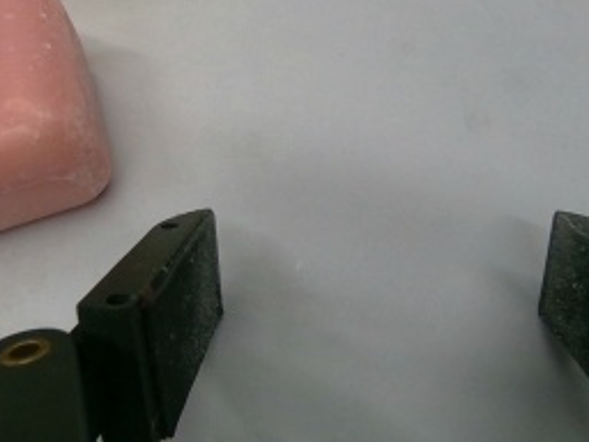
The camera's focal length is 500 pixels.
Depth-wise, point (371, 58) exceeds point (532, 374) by 4.2 cm.
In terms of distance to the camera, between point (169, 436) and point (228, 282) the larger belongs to point (228, 282).
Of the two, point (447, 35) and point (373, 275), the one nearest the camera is point (373, 275).
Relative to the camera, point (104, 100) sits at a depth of 13.7 cm.
